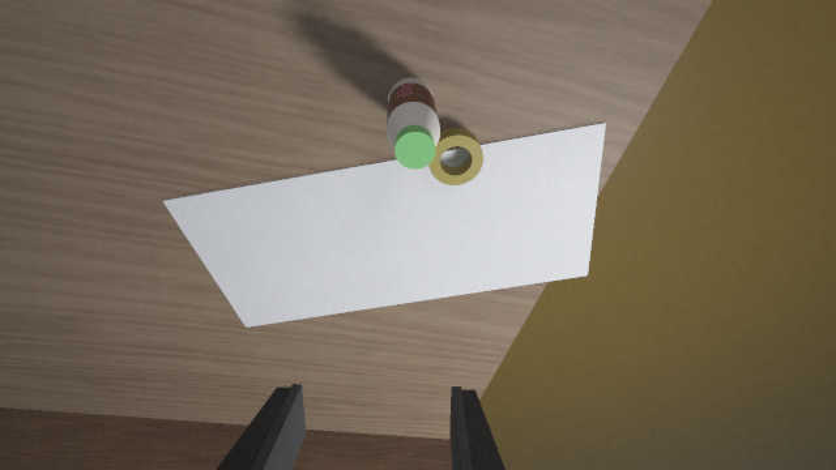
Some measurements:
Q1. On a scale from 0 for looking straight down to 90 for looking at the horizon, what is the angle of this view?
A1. ~37°

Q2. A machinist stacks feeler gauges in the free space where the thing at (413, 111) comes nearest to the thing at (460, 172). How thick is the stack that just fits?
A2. ~2 cm

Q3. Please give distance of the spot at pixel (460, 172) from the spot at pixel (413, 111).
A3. ~12 cm

